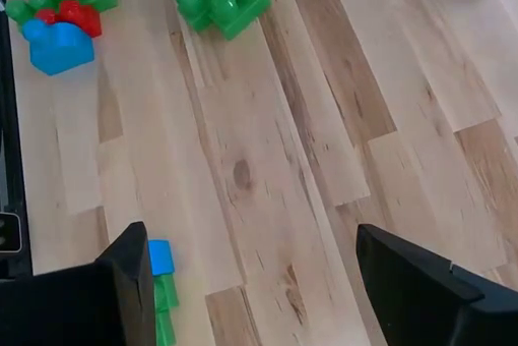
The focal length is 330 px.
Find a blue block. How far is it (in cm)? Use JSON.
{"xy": [60, 43], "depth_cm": 36.4}
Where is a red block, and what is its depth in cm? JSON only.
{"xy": [78, 13], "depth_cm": 37.6}
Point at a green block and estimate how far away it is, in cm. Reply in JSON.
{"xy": [167, 341], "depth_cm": 29.3}
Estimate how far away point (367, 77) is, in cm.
32.4
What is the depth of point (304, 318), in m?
0.289
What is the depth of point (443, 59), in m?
0.313
